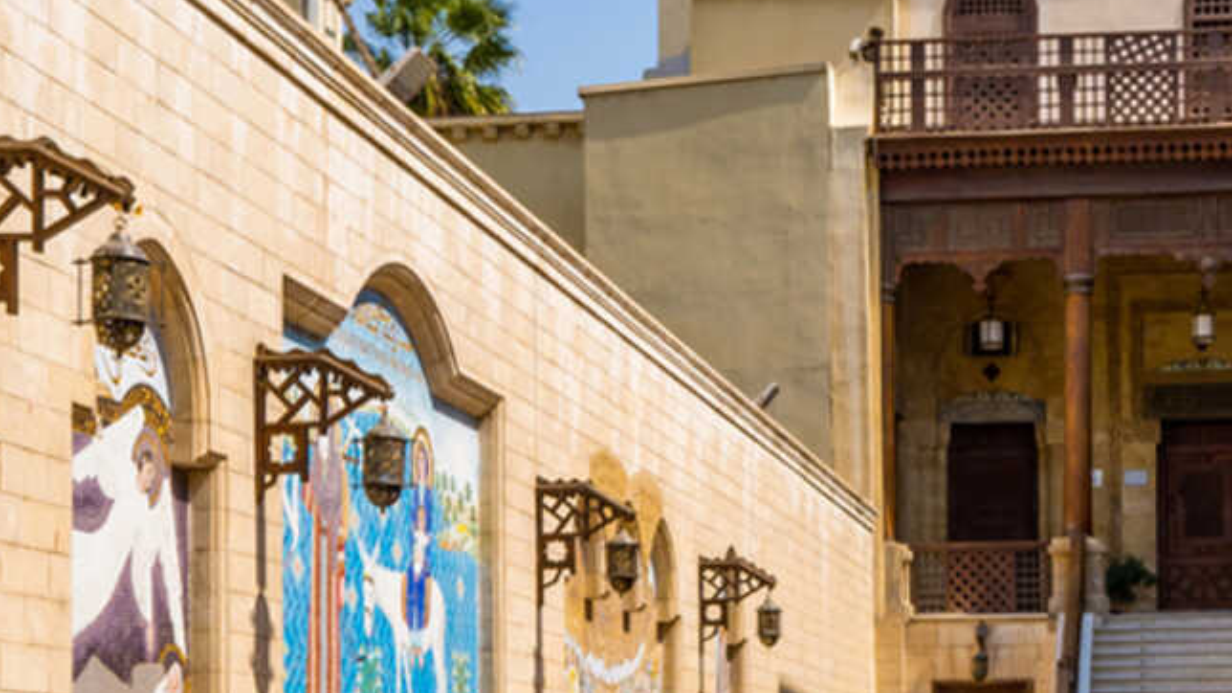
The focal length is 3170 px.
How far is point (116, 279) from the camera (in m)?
9.188
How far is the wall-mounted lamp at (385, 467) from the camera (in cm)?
1228.9
